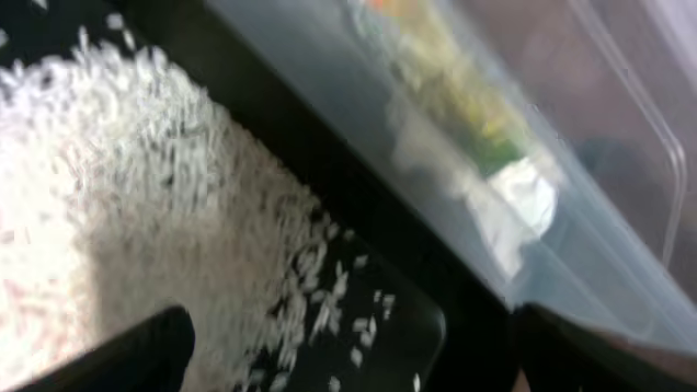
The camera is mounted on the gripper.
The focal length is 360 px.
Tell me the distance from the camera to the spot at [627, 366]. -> 60 mm
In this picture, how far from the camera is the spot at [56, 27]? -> 131 mm
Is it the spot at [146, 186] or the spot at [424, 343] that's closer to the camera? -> The spot at [146, 186]
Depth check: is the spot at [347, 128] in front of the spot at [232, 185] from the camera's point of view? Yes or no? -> No
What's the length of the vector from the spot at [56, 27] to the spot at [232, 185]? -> 85 mm
